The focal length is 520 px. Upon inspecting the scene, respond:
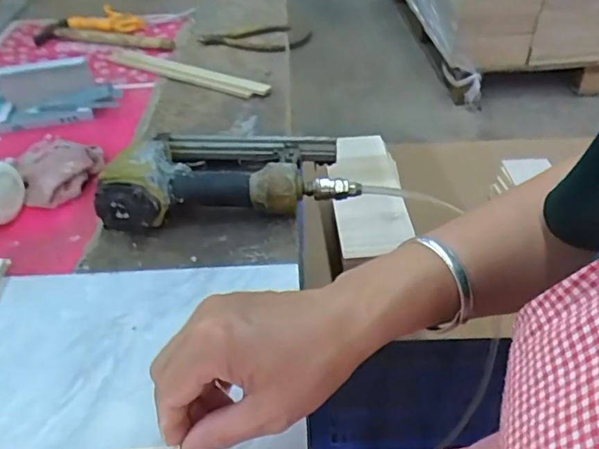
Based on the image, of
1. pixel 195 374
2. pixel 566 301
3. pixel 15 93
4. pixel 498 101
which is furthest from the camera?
pixel 498 101

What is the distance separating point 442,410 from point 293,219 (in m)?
0.681

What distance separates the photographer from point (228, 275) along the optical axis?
1.527 feet

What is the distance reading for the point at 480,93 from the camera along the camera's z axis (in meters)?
1.930

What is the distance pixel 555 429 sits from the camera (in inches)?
6.39

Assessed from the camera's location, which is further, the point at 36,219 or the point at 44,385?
the point at 36,219

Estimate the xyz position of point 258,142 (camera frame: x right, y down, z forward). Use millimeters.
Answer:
(-47, -94, 596)

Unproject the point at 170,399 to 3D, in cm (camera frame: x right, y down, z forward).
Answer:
(-6.7, 9.1, 27.1)

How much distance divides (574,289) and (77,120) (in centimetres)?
66.6

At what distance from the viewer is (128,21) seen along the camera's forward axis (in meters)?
0.915

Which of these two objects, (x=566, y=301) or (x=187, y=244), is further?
(x=187, y=244)

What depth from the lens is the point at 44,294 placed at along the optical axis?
1.479 feet

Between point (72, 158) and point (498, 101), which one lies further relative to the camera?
point (498, 101)

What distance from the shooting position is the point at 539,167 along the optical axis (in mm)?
900

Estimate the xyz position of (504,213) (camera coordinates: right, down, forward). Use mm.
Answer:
(131, -7, 332)

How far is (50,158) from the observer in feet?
1.861

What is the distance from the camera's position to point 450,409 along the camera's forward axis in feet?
3.362

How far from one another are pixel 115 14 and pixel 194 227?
1.928ft

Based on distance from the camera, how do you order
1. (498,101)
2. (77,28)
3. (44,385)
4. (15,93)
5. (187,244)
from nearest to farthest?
(44,385) → (187,244) → (15,93) → (77,28) → (498,101)

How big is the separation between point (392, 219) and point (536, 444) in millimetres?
559

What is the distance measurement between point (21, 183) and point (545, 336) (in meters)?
0.541

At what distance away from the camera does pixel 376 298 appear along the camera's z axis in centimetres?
28.2
